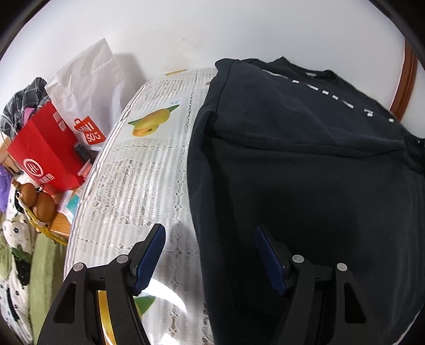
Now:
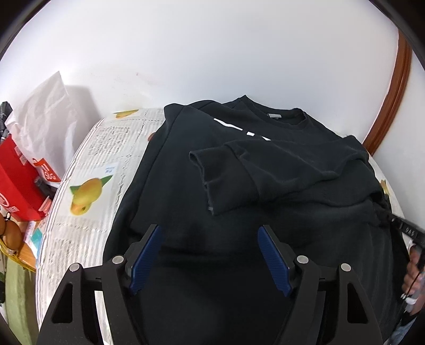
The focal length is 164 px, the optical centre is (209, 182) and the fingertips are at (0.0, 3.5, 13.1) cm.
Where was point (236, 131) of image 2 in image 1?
[283, 79]
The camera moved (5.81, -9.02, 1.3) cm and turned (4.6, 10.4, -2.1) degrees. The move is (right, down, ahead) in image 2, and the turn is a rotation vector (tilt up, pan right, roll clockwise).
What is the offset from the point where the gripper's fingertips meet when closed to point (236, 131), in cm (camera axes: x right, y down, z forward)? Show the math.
In image 1: (283, 79)
Lens distortion: too large to triangulate
Depth by eye ≈ 27.9 cm
Right of the camera ≈ 4.7 cm
Down from the camera ≈ -9.2 cm
From the fingertips = (right, down, depth) - fingertips = (4.7, -9.2, 27.9) - (0.0, 3.5, 13.1) = (4.7, -12.7, 14.8) cm
Between the fingers? no
